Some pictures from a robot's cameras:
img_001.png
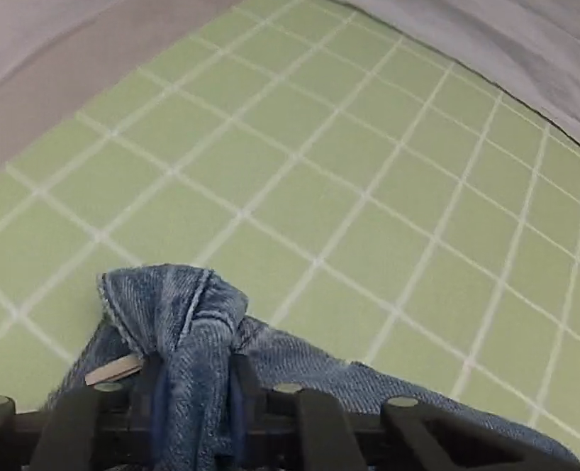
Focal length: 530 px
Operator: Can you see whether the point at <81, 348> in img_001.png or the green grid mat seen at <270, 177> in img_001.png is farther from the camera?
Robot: green grid mat seen at <270, 177> in img_001.png
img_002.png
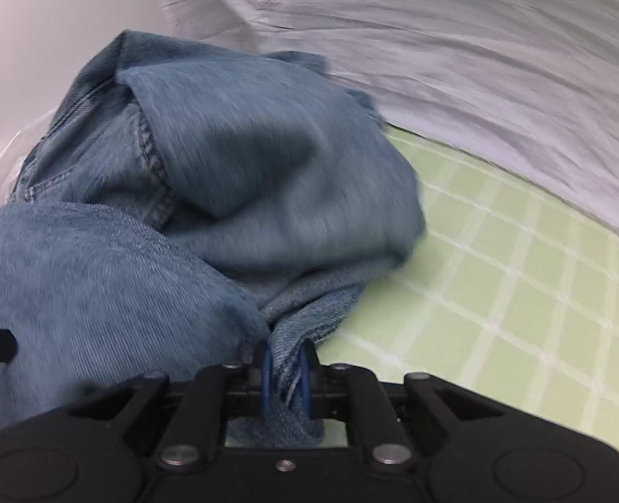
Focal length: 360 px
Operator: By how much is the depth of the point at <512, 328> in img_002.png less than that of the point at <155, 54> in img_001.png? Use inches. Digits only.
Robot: 4.3
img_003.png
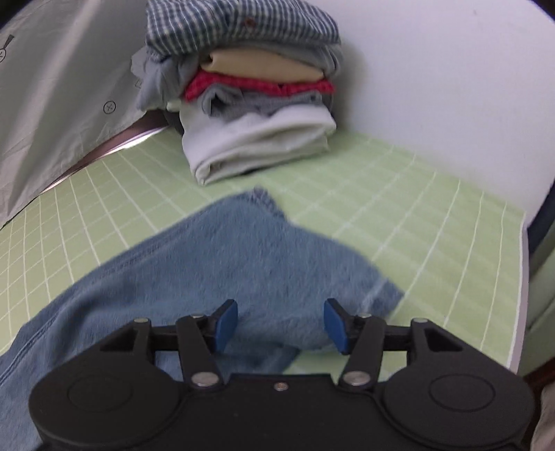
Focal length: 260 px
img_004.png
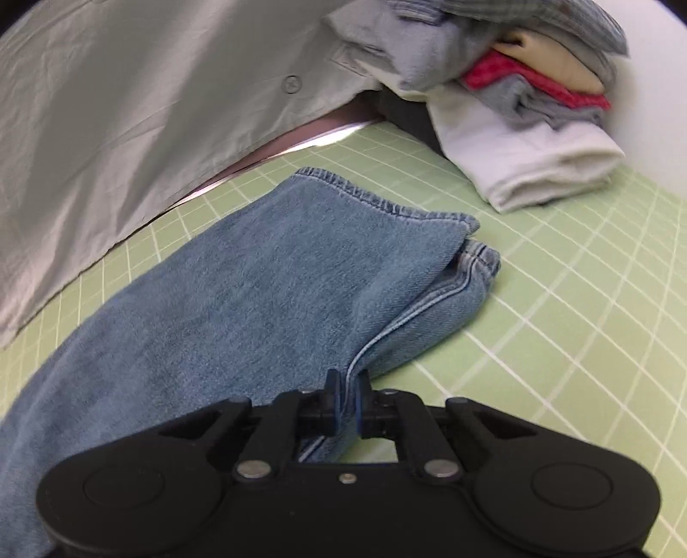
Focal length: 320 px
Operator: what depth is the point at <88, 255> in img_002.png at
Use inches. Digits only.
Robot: 5.5
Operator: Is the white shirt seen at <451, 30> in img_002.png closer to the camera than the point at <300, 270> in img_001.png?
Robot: no
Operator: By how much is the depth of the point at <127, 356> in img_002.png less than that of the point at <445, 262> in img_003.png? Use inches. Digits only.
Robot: 4.5
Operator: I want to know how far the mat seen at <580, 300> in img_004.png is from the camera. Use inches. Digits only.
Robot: 7.3
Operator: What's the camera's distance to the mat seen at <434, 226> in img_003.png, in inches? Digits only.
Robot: 10.9
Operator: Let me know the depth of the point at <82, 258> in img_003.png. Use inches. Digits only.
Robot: 8.8
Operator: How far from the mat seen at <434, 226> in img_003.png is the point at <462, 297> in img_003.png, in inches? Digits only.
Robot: 4.1
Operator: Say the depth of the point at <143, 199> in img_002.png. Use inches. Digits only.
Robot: 6.0
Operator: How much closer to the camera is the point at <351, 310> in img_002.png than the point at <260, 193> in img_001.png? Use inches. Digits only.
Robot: 1.9
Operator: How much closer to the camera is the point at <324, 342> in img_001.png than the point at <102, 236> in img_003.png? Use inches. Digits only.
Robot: 2.0
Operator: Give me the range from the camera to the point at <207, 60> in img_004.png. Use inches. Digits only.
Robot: 12.8
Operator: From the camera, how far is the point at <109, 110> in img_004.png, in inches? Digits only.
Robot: 11.2
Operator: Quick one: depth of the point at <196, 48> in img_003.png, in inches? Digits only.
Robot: 8.8
